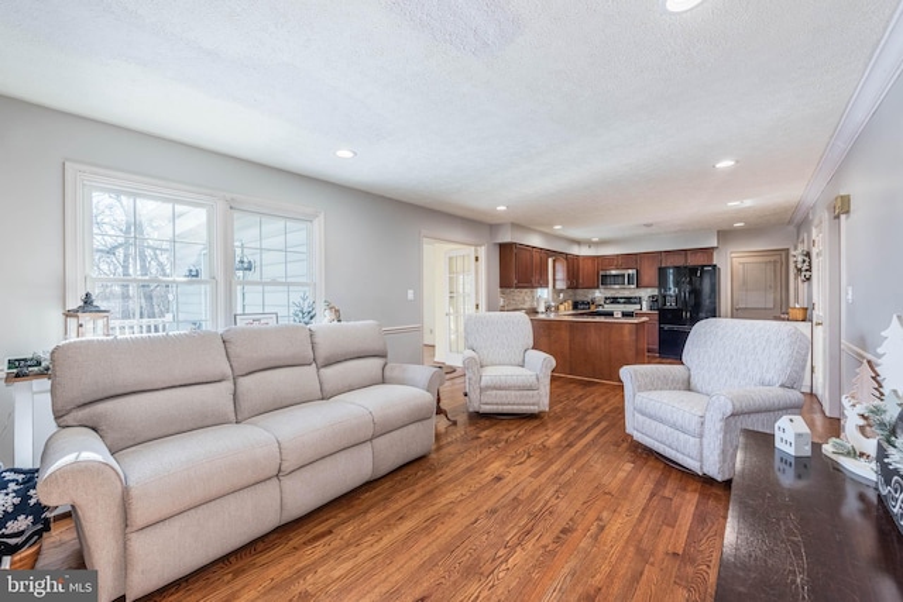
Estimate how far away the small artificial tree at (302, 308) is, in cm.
382.0
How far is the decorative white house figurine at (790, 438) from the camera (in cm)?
144.0
